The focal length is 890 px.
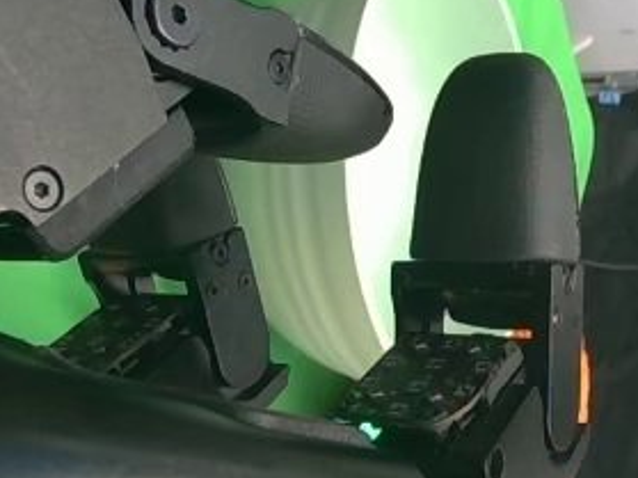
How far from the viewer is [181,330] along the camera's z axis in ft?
0.617

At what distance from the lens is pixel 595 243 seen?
117.5 cm

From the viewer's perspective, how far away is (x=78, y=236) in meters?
0.121

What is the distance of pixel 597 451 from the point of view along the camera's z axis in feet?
3.219

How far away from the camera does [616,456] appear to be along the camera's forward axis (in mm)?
973

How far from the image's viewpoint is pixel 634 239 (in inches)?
45.31

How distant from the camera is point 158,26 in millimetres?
130

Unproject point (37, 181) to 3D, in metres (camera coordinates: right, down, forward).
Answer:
(-0.034, -0.007, 0.114)

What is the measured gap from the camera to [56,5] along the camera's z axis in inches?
4.54

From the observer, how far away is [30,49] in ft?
0.369
